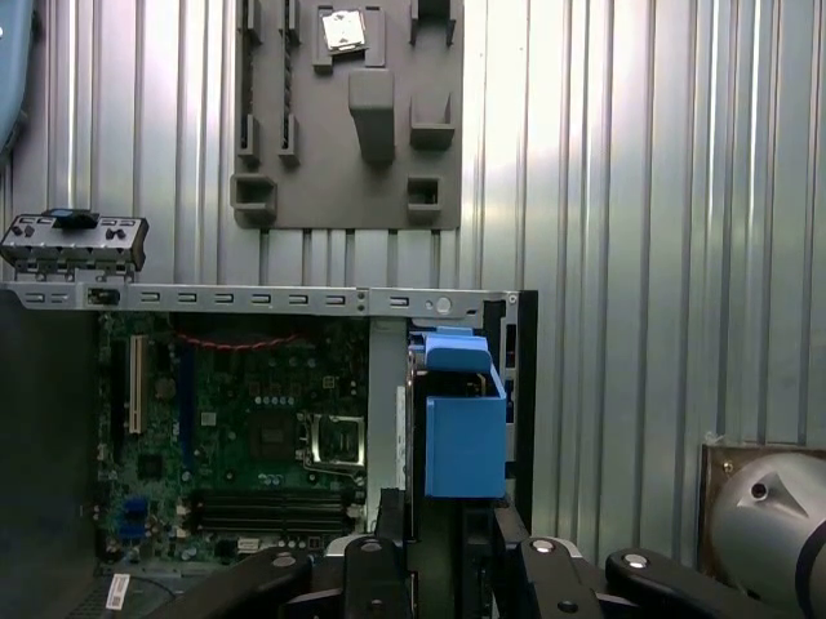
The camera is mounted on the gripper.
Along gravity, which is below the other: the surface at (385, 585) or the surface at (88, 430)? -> the surface at (88, 430)
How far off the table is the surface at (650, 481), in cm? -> 0.0 cm
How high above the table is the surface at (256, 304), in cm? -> 17.3 cm
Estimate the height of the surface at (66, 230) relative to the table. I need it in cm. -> 12.9 cm
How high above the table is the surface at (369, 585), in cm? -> 38.3 cm
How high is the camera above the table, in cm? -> 47.7 cm
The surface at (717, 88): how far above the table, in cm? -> 0.0 cm
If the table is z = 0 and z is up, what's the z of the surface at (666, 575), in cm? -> 37.9 cm
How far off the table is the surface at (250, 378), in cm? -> 1.9 cm
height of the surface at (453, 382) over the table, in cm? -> 34.7 cm
